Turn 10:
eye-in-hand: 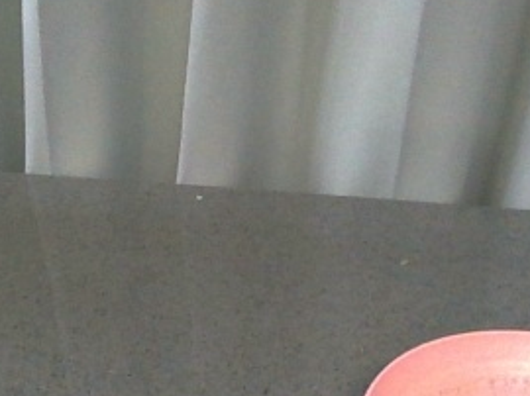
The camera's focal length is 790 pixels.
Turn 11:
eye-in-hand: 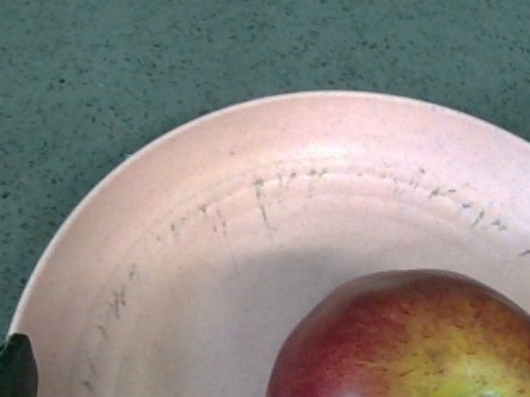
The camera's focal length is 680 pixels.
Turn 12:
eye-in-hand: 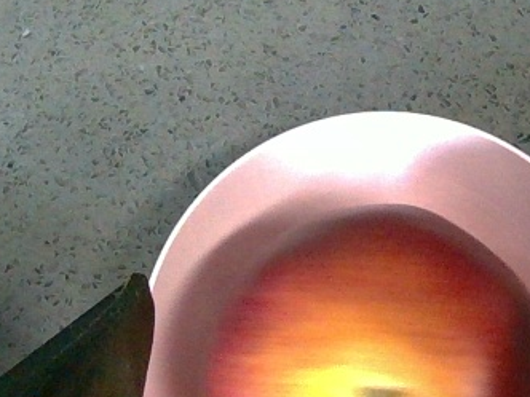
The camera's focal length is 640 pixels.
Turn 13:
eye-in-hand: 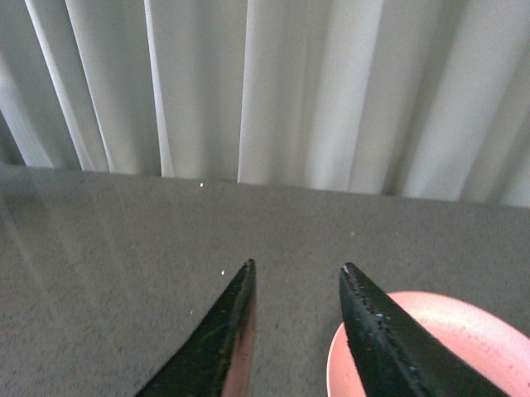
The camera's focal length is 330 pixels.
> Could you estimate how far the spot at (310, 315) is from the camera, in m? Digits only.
0.383
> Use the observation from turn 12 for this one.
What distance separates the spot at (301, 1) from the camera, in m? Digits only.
0.246
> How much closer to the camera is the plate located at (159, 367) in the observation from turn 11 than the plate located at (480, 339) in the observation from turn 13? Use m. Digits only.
0.131
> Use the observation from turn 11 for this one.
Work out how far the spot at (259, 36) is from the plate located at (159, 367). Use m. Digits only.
0.162
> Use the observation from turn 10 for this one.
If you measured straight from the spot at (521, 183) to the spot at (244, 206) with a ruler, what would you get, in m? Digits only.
0.254
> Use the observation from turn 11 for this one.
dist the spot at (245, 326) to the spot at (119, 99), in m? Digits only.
0.113
